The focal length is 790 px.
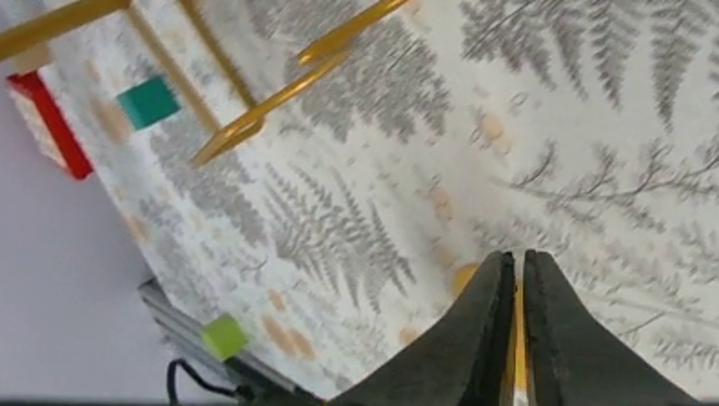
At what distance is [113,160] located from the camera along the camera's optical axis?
2.389 ft

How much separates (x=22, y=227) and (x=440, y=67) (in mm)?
684

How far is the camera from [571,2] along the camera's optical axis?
0.720ft

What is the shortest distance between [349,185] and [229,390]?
522 millimetres

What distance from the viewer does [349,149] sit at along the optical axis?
0.375m

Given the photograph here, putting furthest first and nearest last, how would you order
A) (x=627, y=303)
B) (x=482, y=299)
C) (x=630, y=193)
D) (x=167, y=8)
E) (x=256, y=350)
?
(x=256, y=350)
(x=167, y=8)
(x=627, y=303)
(x=630, y=193)
(x=482, y=299)

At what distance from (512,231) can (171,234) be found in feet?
1.476

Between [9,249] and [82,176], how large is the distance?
4.74 inches

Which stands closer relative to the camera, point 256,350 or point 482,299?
point 482,299

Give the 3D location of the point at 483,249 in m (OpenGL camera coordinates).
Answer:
(0.053, -0.020, -0.329)

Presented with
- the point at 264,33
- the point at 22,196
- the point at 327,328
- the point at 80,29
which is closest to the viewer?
the point at 264,33

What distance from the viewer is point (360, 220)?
40.9cm

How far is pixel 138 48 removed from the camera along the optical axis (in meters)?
0.521

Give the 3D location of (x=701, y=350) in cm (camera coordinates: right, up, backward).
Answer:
(11.7, -5.1, -25.5)

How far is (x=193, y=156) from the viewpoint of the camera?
1.823 ft

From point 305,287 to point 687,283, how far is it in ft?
1.024

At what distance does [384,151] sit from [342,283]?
5.56 inches

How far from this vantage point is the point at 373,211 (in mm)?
391

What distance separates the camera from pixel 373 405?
8.1 cm

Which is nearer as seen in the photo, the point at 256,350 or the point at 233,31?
the point at 233,31

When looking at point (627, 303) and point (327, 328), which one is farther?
point (327, 328)

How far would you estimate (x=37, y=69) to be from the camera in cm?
76.2

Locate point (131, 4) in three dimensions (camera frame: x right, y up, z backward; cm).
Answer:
(-13.1, 11.8, -49.3)
